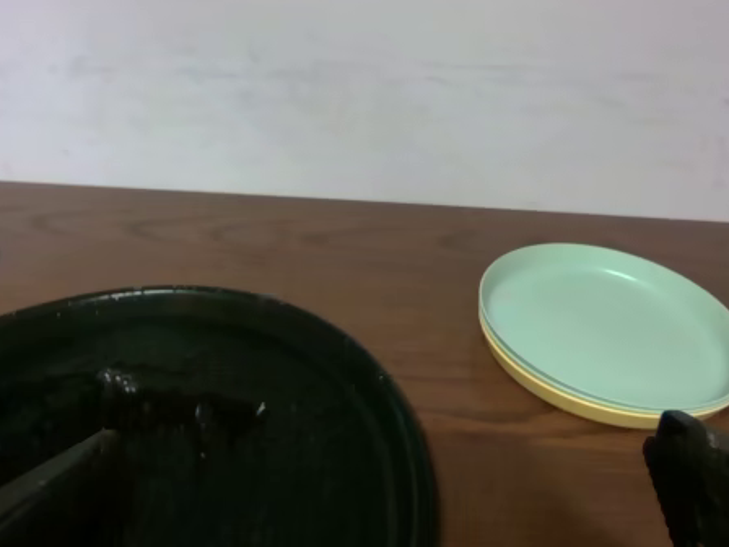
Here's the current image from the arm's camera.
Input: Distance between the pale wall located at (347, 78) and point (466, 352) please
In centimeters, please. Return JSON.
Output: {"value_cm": 32.7}
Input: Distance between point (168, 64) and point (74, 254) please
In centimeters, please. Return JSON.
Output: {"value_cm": 22.7}
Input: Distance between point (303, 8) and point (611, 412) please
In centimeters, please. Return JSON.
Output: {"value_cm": 46.0}
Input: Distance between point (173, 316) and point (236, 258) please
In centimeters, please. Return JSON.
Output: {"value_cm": 11.7}
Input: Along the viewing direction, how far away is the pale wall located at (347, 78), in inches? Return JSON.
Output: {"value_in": 22.0}
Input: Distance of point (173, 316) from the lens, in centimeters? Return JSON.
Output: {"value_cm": 40.7}
